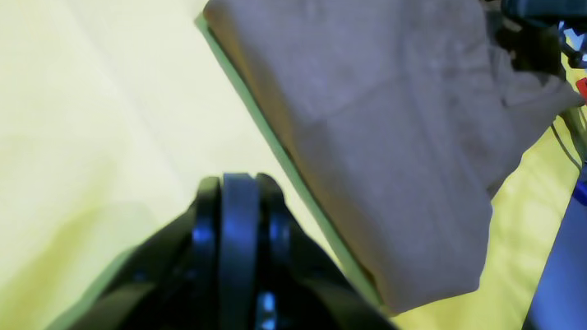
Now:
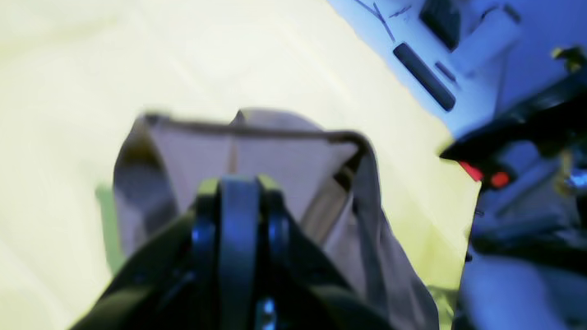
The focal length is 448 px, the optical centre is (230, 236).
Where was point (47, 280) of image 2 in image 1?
[98, 42]
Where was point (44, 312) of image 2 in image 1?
[89, 78]
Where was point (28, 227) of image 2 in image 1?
out of view
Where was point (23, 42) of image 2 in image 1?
out of view
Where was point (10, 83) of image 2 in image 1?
out of view
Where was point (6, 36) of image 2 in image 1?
out of view
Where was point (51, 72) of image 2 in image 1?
out of view
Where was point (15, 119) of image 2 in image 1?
out of view
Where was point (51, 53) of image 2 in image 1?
out of view
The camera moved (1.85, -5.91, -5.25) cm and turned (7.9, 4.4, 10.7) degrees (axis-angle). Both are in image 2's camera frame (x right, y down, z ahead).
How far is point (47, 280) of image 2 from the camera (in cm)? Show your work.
Same point in image 1: (98, 42)
Lens distortion: small
With the camera's turn undone = (98, 42) rotated by (-7.9, -4.4, -10.7) degrees = (39, 137)
Disparity in y = 137 - 280 = -143 px
Pixels from centre = 137 - 236 = -99 px
Depth = (focal length * move down - pixels from centre * move ahead) / disparity = (448 * (-5.91) - (-99) * (-5.25)) / (-143) = (-2647.68 - 519.75) / (-143) = -3167.43 / (-143) = 22.1 cm
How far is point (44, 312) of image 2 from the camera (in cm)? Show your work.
Same point in image 1: (89, 78)
Lens distortion: small
With the camera's turn undone = (89, 78) rotated by (-7.9, -4.4, -10.7) degrees = (35, 172)
Disparity in y = 172 - 312 = -140 px
Pixels from centre = 172 - 236 = -64 px
Depth = (focal length * move down - pixels from centre * move ahead) / disparity = (448 * (-5.91) - (-64) * (-5.25)) / (-140) = (-2647.68 - 336) / (-140) = -2983.68 / (-140) = 21.3 cm
